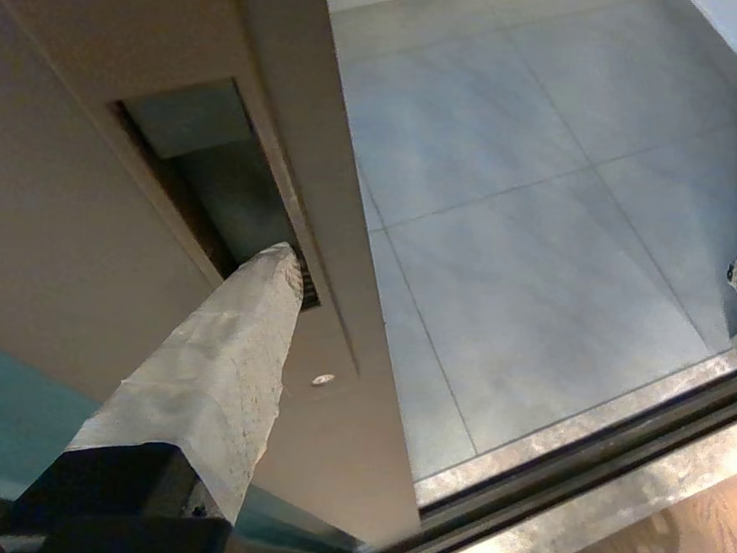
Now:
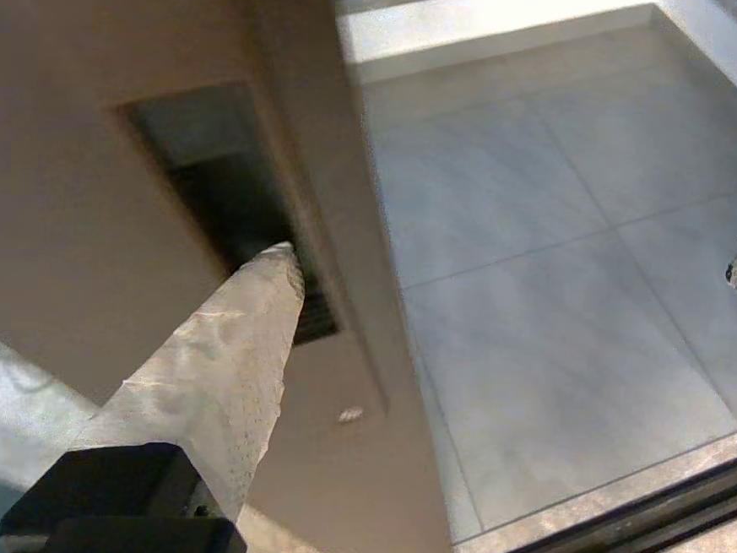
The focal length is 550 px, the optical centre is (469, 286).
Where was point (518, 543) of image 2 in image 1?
[510, 464]
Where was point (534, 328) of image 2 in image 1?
[519, 263]
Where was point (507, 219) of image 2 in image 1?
[489, 156]
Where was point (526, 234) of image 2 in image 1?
[508, 171]
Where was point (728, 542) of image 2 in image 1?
[701, 456]
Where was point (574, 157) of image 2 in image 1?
[554, 94]
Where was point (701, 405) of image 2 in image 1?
[675, 335]
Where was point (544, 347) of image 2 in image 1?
[528, 282]
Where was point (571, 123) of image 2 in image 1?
[550, 59]
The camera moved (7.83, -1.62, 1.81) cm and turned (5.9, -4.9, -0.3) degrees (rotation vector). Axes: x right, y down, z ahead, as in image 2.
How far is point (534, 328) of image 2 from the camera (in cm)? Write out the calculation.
Match in image 1: (519, 263)
Lens distortion: small
With the camera's turn undone = (519, 263) rotated by (-5.9, 4.9, 0.3) degrees = (567, 320)
Disparity in x = 567 − 534 = 33 px
Pixels from centre = 567 − 469 = 98 px
Depth = (focal length × move right − pixels from centre × move ahead) ÷ disparity = (550 × 7.83 − 98 × 1.81) ÷ 33 = (4306.5 − 177.38) ÷ 33 = 4129.12 ÷ 33 = 125.1 cm
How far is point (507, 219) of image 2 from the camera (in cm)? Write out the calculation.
Match in image 1: (489, 156)
Lens distortion: small
With the camera's turn undone = (489, 156) rotated by (-5.9, 4.9, 0.3) degrees = (536, 214)
Disparity in x = 536 − 507 = 29 px
Pixels from centre = 536 − 469 = 67 px
Depth = (focal length × move right − pixels from centre × move ahead) ÷ disparity = (550 × 7.83 − 67 × 1.81) ÷ 29 = (4306.5 − 121.27) ÷ 29 = 4185.23 ÷ 29 = 144.3 cm
